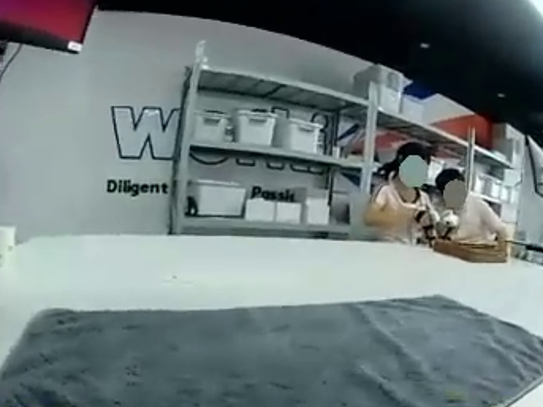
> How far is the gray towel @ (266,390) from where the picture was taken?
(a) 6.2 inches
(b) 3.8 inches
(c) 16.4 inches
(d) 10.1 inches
d
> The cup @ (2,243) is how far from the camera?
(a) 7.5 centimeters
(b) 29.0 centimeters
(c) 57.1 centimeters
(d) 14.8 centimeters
c
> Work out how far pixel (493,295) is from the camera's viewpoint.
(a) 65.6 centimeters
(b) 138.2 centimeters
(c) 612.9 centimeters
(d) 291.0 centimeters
a
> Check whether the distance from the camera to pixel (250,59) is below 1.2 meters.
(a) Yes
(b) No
b
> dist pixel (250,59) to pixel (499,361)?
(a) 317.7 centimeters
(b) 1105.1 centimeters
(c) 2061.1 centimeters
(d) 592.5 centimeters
a
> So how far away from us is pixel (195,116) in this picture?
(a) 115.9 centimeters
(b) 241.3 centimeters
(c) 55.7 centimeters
b
